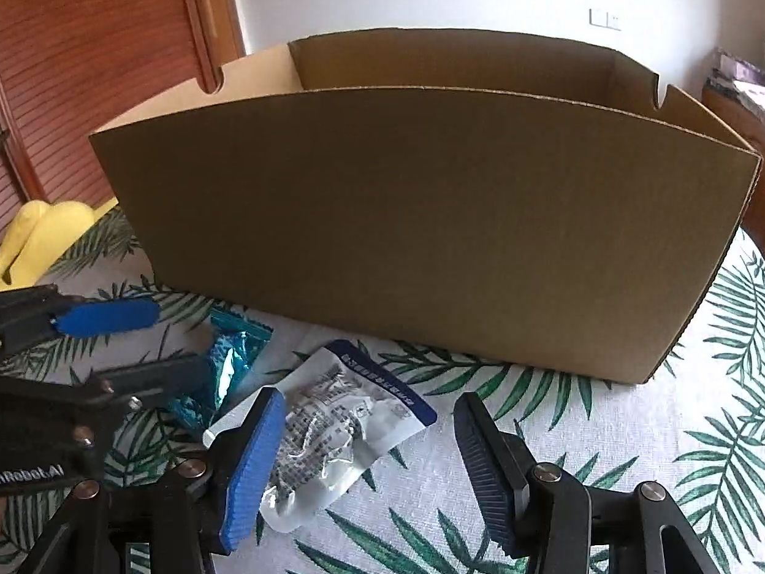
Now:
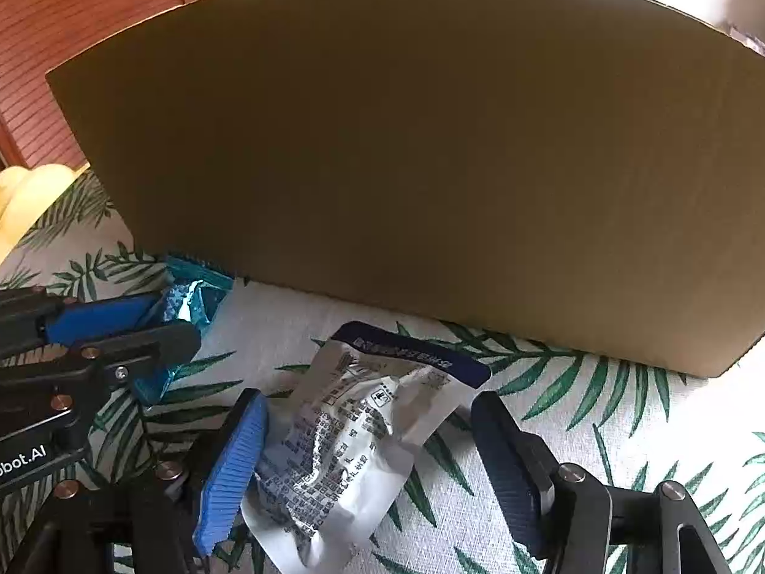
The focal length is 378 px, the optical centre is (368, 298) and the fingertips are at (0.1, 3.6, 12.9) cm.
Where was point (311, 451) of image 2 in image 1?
[304, 434]
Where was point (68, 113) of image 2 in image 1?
[110, 170]
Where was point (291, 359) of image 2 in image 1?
[278, 366]
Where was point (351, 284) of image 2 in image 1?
[327, 312]
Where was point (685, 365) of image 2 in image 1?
[605, 373]
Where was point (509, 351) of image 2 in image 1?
[445, 362]
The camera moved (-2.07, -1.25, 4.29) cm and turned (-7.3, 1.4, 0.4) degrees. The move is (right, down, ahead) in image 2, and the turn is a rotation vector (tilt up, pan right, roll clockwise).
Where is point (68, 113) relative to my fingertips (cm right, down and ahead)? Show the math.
Match in image 1: (110, 170)
Lens distortion: too large to triangulate
Estimated depth: about 10.9 cm
Right of the camera: about -12.9 cm
Down from the camera: about -8.0 cm
Offset = (right, down, depth) - fingertips = (-12.9, -8.0, 10.9) - (0.1, 3.6, 12.9) = (-13.0, -11.6, -2.0) cm
Between the fingers? no
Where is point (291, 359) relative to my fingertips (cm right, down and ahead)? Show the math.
Match in image 1: (278, 366)
Lens distortion: small
With the camera's turn undone = (278, 366) rotated by (7.3, -1.4, -0.4) degrees = (270, 318)
Shift in y = 318 - 359 = -41 px
Pixels from centre = 318 - 298 = 20 px
Depth = (focal length * move down - pixels from centre * move ahead) / shift = (378 * (-1.25) - 20 * 4.29) / (-41) = (-472.5 - 85.8) / (-41) = -558.3 / (-41) = 13.6 cm
Right of the camera = (x - centre x) * depth / focal length = (291 - 368) * 13.6 / 378 = -2.8 cm
Down from the camera = (y - centre y) * depth / focal length = (359 - 298) * 13.6 / 378 = 2.2 cm
Offset = (right, down, depth) - fingertips = (-2.8, 2.2, 13.6) - (0.1, 3.6, 12.9) = (-2.9, -1.4, 0.7) cm
Between the fingers? maybe
